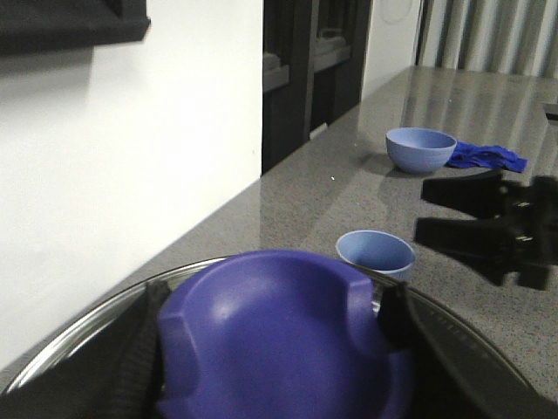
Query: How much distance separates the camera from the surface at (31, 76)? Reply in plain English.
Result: It's 38.2 cm away.
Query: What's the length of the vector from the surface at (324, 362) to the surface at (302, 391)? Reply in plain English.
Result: Just about 0.8 cm.
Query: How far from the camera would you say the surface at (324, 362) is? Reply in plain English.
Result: 9.0 cm or so.
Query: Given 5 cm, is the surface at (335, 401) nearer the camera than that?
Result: no
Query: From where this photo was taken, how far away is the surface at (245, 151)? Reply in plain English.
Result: The surface at (245, 151) sits about 79.2 cm away.
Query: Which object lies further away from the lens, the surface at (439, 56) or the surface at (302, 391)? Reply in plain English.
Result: The surface at (439, 56), I'd say.
